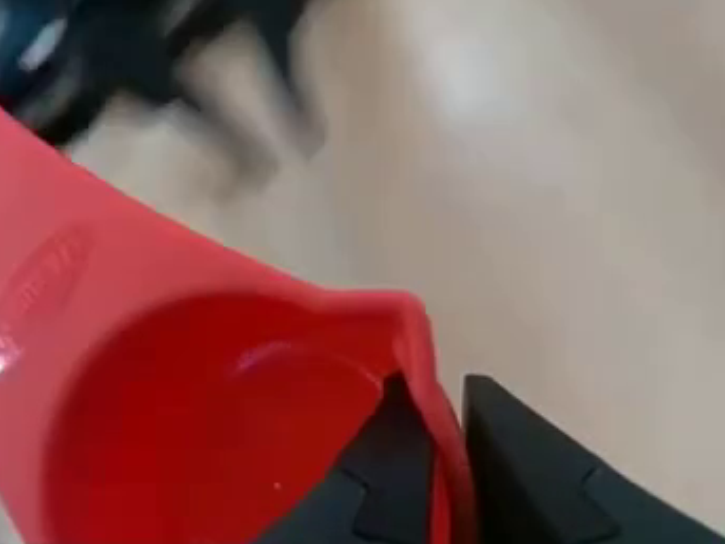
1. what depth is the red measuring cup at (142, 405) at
11.2 cm
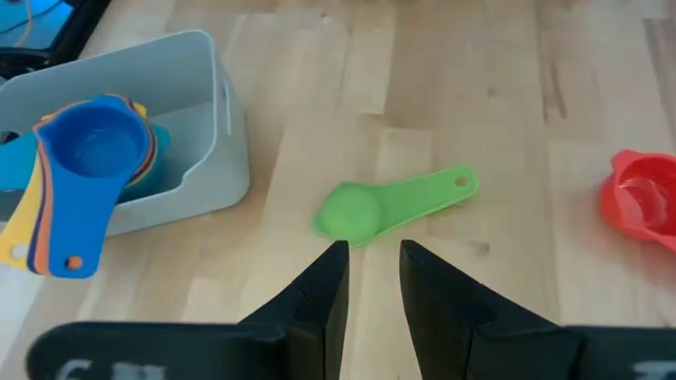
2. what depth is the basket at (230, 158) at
26.3 cm
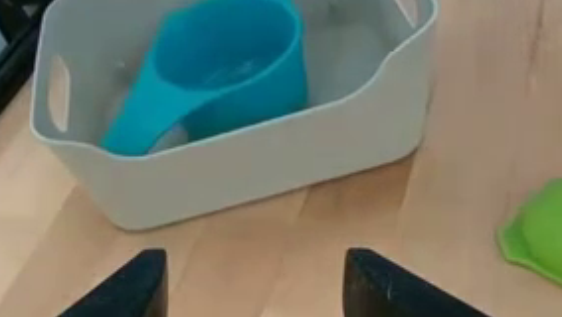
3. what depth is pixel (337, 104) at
28.5 cm
